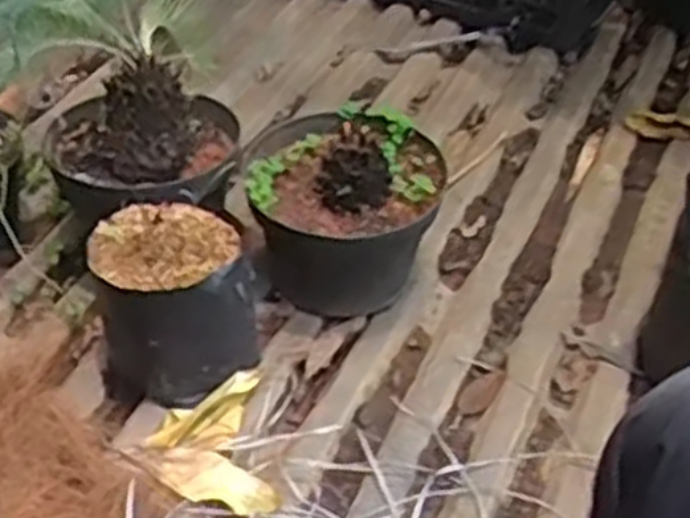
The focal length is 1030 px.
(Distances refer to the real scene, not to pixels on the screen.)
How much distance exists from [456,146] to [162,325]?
0.612 m

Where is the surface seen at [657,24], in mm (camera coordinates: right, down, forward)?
(503, -377, 1731)

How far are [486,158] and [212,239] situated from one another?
1.607ft

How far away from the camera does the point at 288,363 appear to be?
1.072 m

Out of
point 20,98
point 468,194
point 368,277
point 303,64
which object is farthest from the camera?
point 303,64

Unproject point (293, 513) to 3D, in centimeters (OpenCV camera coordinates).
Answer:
(-4.7, 23.1, 92.5)

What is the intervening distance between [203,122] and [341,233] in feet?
0.766

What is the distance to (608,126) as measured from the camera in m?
1.489

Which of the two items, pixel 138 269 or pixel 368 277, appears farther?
pixel 368 277

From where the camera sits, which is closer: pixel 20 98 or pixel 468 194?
pixel 468 194

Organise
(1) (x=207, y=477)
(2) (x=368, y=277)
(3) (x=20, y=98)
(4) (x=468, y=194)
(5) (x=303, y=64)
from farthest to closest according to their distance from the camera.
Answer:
(5) (x=303, y=64) > (3) (x=20, y=98) > (4) (x=468, y=194) > (2) (x=368, y=277) > (1) (x=207, y=477)

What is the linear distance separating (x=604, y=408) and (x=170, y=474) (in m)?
0.436

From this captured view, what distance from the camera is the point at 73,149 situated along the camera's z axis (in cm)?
113.9

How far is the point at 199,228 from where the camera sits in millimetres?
1009

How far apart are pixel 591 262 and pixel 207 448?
53.2 centimetres

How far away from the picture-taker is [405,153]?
3.714ft

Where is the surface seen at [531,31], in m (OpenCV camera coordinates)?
(0.288, -0.352, 1.645)

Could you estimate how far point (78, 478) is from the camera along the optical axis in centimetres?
87.7

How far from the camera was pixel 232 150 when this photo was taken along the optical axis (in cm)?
115.5

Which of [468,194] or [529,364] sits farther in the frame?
[468,194]

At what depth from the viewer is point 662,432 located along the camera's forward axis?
449mm

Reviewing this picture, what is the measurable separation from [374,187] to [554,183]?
37.6cm

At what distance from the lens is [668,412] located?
0.453 m
